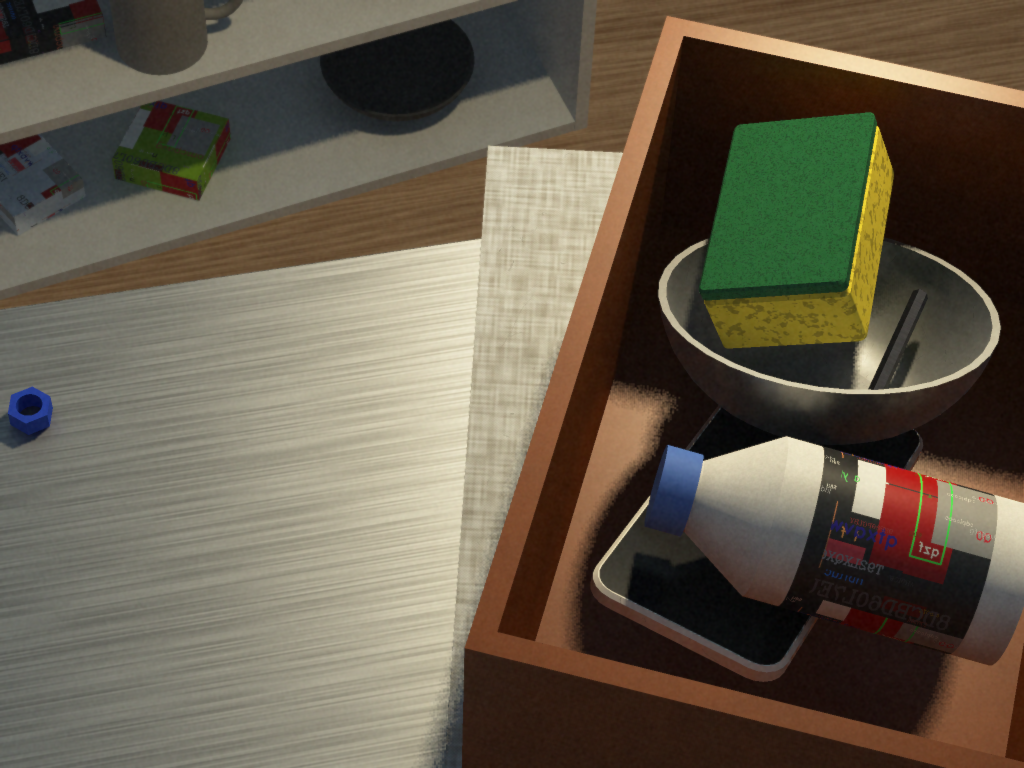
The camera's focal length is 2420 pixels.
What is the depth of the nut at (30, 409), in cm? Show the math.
Real span ≈ 1.9 cm
Endpoints: (26, 433), (34, 388)
Apparent span = √((34 - 26)² + (433 - 388)²) = 46 px
Distance from the camera = focal length × real span / apparent span = 2420 × 1.9 / 46 = 100.0 cm
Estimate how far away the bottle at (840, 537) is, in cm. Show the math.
Real span ≈ 5.7 cm
Endpoints: (818, 617), (862, 458)
Apparent span = √((862 - 818)² + (617 - 458)²) = 165 px
Distance from the camera = focal length × real span / apparent span = 2420 × 5.7 / 165 = 83.6 cm
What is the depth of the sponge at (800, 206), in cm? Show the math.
Real span ≈ 9.4 cm
Endpoints: (777, 345), (815, 117)
Apparent span = √((815 - 777)² + (345 - 117)²) = 231 px
Distance from the camera = focal length × real span / apparent span = 2420 × 9.4 / 231 = 98.5 cm
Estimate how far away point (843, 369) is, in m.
0.957
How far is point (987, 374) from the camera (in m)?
1.011
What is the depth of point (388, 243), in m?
2.178
